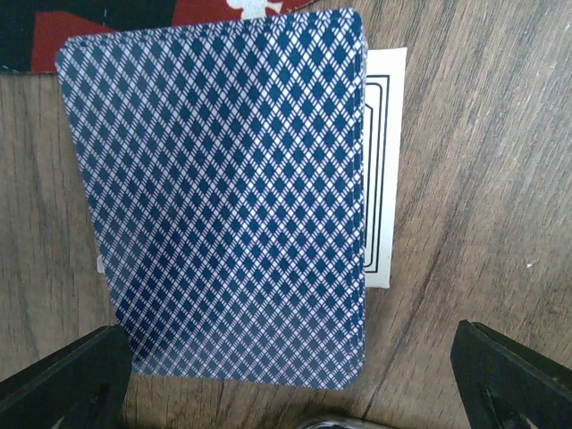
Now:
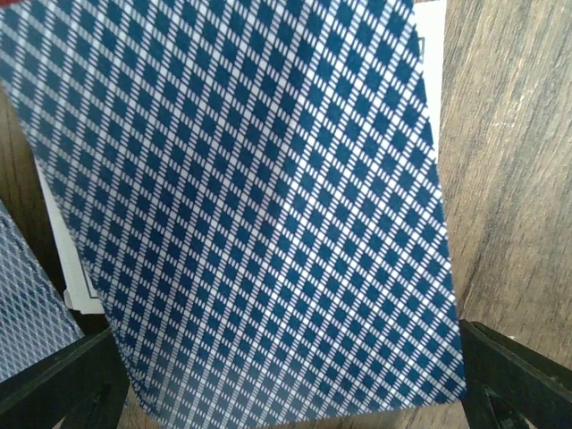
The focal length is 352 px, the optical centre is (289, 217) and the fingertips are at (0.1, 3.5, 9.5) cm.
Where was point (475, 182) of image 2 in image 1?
[437, 189]
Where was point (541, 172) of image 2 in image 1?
[490, 184]
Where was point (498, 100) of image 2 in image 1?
[456, 123]
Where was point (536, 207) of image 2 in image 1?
[486, 213]
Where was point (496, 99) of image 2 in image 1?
[455, 122]
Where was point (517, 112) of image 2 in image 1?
[472, 133]
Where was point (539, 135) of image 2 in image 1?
[490, 153]
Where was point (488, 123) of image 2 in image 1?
[448, 141]
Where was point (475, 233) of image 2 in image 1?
[436, 232]
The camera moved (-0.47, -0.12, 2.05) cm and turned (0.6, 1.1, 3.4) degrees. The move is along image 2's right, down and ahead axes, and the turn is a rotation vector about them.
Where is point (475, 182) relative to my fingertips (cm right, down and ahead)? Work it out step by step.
Match in image 1: (437, 189)
Lens distortion: small
With the camera's turn undone = (437, 189) rotated by (-0.6, -1.1, -3.4) degrees = (427, 184)
Shift in x = 427 − 475 = -48 px
Pixels from centre = 427 − 289 = 138 px
Depth = (focal length × move right − pixels from centre × move ahead) / shift = (352 × (-0.47) − 138 × 2.05) / (-48) = (-165.44 − 282.9) / (-48) = -448.34 / (-48) = 9.3 cm
Right of the camera = (x − centre x) × depth / focal length = (475 − 289) × 9.3 / 352 = 4.9 cm
Down from the camera = (y − centre y) × depth / focal length = (182 − 217) × 9.3 / 352 = -0.9 cm
Offset = (right, down, depth) − fingertips = (4.9, -0.9, 9.3) − (0.1, 3.5, 9.5) = (4.8, -4.4, -0.2) cm
Between the fingers? no
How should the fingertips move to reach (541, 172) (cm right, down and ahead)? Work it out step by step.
Match in image 1: (490, 184)
Lens distortion: small
With the camera's turn undone = (490, 184) rotated by (-0.6, -1.1, -3.4) degrees = (479, 177)
Shift in x = 479 − 541 = -62 px
Pixels from centre = 479 − 289 = 190 px
Depth = (focal length × move right − pixels from centre × move ahead) / shift = (352 × (-0.47) − 190 × 2.05) / (-62) = (-165.44 − 389.5) / (-62) = -554.94 / (-62) = 9.0 cm
Right of the camera = (x − centre x) × depth / focal length = (541 − 289) × 9.0 / 352 = 6.4 cm
Down from the camera = (y − centre y) × depth / focal length = (172 − 217) × 9.0 / 352 = -1.2 cm
Offset = (right, down, depth) − fingertips = (6.4, -1.2, 9.0) − (0.1, 3.5, 9.5) = (6.3, -4.7, -0.5) cm
Between the fingers? no
